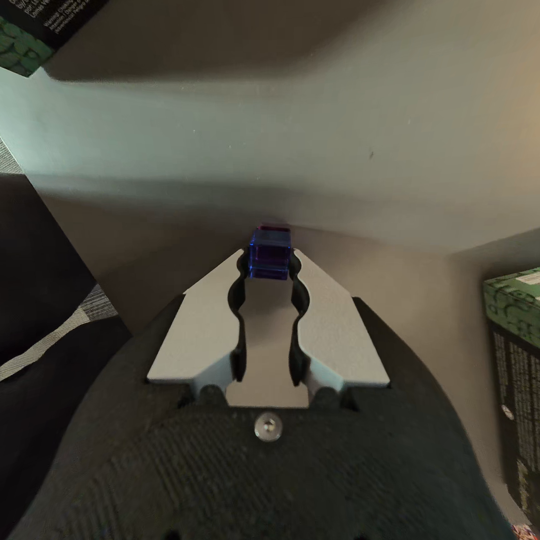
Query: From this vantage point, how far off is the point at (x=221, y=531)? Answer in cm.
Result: The camera is 3.7 cm from the point at (x=221, y=531).
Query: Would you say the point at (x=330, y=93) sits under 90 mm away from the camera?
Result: No
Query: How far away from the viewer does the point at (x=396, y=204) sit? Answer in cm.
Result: Somewhere near 17.1 cm.
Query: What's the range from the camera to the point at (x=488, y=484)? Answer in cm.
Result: It's about 25.5 cm away.
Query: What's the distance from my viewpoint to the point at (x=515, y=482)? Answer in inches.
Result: The point at (x=515, y=482) sits about 8.9 in away.
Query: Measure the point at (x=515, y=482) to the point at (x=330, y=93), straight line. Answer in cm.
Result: About 39.5 cm.
